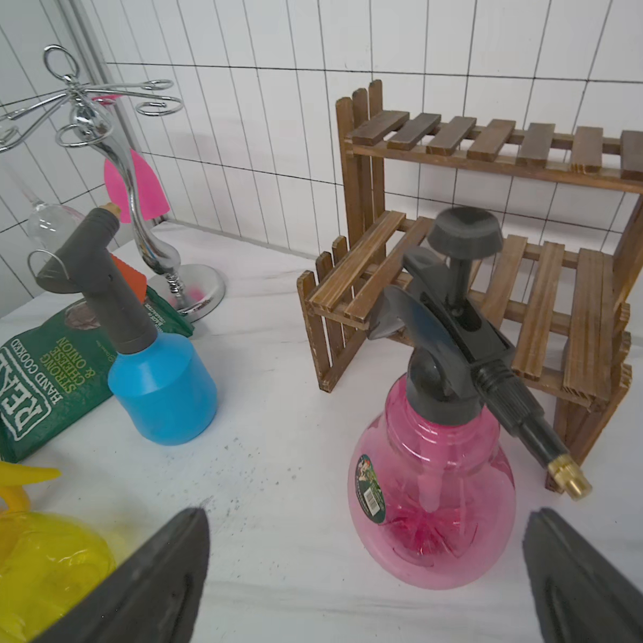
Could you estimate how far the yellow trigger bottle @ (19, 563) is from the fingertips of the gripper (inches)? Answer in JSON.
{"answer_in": 13.6}
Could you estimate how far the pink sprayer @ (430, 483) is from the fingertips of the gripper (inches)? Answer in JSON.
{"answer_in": 7.1}
